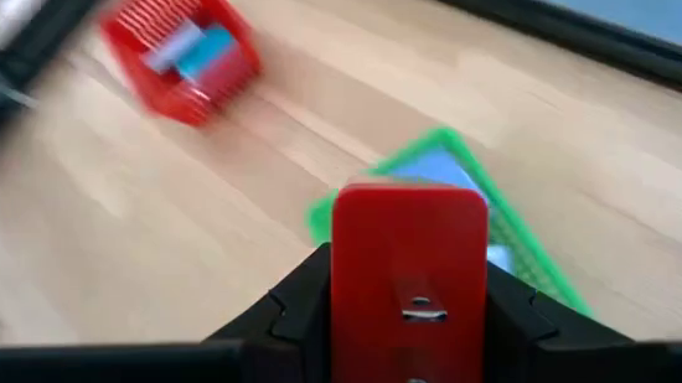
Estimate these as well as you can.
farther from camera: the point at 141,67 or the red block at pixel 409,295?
point at 141,67
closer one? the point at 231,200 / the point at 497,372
point at 497,372
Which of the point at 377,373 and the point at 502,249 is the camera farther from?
point at 502,249
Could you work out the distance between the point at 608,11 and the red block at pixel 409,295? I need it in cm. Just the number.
34.1
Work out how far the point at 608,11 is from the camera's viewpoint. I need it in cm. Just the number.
30.1
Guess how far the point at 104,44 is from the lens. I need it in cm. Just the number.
48.7
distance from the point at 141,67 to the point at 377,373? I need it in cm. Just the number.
41.4
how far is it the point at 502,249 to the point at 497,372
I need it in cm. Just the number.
17.9
